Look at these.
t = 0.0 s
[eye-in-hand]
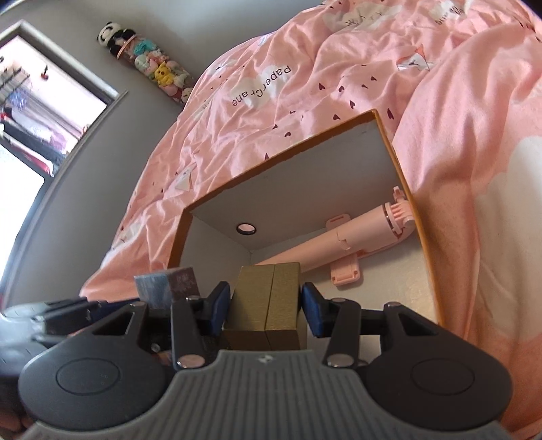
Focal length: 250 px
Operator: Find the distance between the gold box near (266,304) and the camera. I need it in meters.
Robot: 0.13m.
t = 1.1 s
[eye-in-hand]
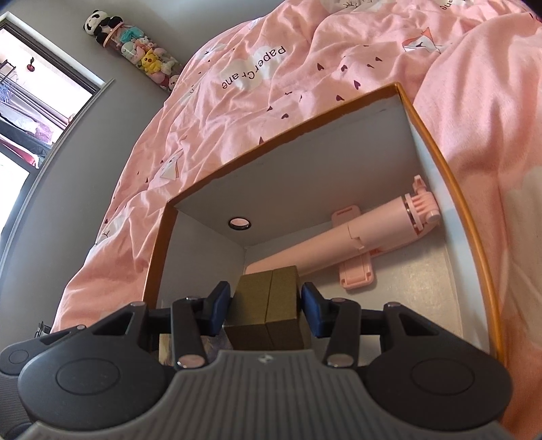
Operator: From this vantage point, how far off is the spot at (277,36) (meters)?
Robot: 0.45m.
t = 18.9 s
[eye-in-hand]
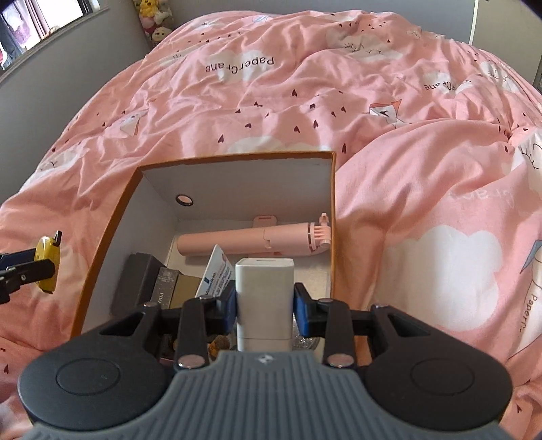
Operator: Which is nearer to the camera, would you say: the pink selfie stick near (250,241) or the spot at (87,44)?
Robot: The pink selfie stick near (250,241).
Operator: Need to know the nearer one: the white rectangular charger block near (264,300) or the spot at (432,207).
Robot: The white rectangular charger block near (264,300).
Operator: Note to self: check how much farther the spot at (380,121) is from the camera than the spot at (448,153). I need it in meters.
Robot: 0.09m.
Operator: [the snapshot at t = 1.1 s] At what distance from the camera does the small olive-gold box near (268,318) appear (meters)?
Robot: 0.12m.
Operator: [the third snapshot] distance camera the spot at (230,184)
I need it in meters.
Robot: 0.27m.
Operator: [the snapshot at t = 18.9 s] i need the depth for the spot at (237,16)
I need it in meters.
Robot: 0.87m.
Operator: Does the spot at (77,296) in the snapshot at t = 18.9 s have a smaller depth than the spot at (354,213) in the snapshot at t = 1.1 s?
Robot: No.
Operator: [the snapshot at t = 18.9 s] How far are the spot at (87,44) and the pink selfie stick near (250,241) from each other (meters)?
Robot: 1.94m.
